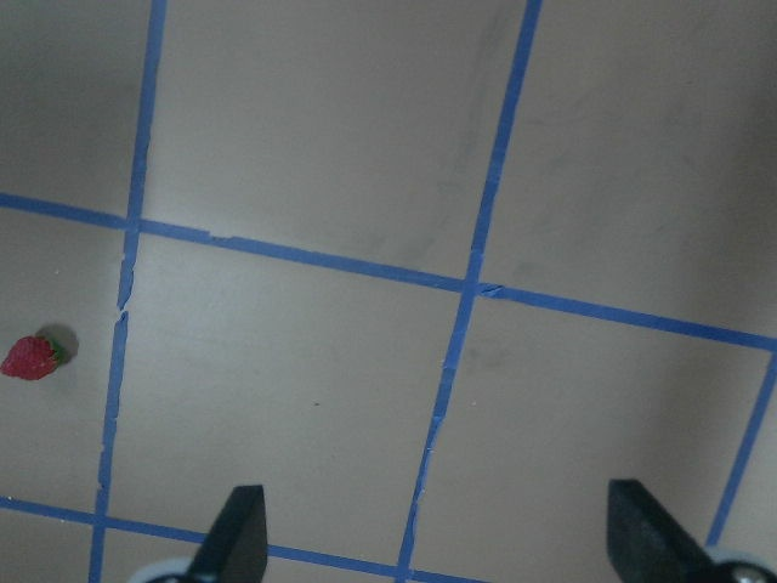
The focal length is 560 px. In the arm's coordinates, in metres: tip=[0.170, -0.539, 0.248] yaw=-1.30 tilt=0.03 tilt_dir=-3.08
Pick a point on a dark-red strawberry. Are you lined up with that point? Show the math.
Dark-red strawberry: pixel (33, 357)
Going straight down, the gripper lands at: (412, 326)
Offset right in the image: about -0.267 m
Offset up in the image: about -0.012 m
Image right, in the arm's axes = (cos(yaw), sin(yaw)) = (cos(-1.30), sin(-1.30)) = (0.267, -0.964)
Image up, in the arm's axes = (-sin(yaw), cos(yaw)) = (0.964, 0.267)
Move = offset right * image right + offset up * image up = -0.267 * (0.267, -0.964) + (-0.012) * (0.964, 0.267) = (-0.083, 0.254) m
New position = tip + move = (0.170, -0.539) + (-0.083, 0.254) = (0.087, -0.285) m
Length of the move = sqrt((-0.083)^2 + 0.254^2) = 0.267 m
Lined up (within 0.02 m)? 0.267 >= 0.02, so no
